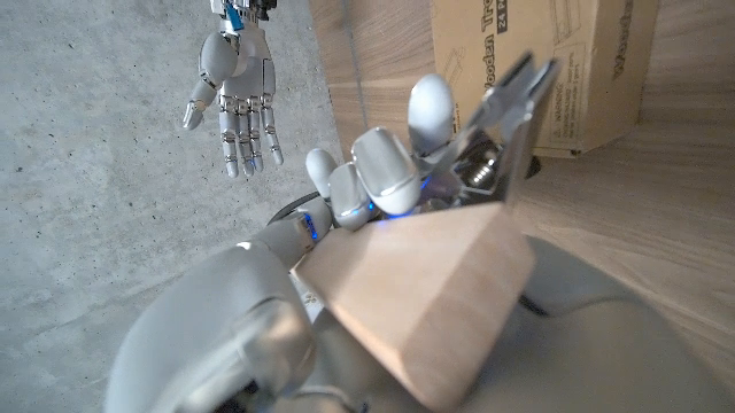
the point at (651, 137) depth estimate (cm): 19
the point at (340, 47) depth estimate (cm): 61
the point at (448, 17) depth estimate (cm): 24
